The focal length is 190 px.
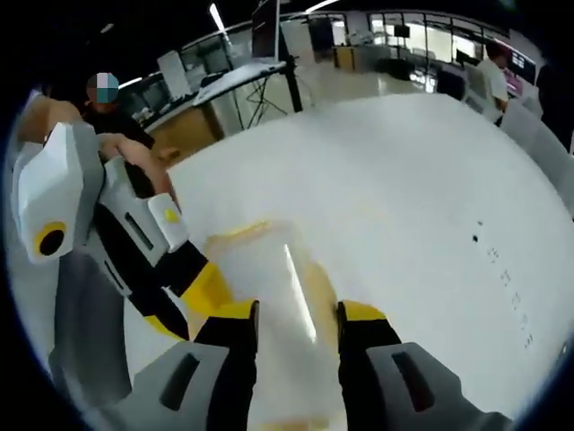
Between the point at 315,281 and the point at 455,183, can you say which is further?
the point at 455,183

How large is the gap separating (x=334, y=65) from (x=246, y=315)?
19.088ft

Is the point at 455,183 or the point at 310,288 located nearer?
the point at 310,288

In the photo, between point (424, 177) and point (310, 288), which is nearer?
point (310, 288)

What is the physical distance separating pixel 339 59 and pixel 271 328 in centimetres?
531.9

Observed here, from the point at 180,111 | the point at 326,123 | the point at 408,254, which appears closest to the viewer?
the point at 408,254

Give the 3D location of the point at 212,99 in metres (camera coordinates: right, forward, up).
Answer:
(-0.216, 0.392, 0.311)

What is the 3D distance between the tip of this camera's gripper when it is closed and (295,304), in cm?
7.1

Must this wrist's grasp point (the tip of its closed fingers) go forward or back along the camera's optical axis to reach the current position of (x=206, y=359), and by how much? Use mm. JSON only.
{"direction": "back", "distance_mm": 81}

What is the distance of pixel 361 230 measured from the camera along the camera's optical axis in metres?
0.224

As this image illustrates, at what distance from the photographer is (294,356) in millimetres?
154

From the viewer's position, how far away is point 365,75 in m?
3.239

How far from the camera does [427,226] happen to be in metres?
0.204

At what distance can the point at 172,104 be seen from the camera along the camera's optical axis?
144.5 cm

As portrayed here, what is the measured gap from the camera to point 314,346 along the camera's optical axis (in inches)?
6.17

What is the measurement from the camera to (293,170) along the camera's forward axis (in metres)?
0.318

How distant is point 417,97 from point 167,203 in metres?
0.771

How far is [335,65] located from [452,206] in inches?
213.53

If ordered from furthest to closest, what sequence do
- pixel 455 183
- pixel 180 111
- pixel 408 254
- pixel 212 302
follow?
pixel 180 111 → pixel 455 183 → pixel 408 254 → pixel 212 302

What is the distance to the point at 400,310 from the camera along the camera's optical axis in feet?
0.517

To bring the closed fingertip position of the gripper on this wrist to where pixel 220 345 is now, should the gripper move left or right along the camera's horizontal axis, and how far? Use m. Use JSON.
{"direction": "left", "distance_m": 0.041}

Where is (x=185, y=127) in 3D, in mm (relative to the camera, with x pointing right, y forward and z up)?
(-1034, 1429, 861)

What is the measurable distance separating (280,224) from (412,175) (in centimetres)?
22.3

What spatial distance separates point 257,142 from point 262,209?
0.702ft

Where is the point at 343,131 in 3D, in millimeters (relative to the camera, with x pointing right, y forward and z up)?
(104, 371, 187)

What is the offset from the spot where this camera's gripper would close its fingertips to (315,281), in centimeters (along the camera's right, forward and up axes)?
(1.1, 7.1, -1.3)

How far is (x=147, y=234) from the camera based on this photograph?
0.255 feet
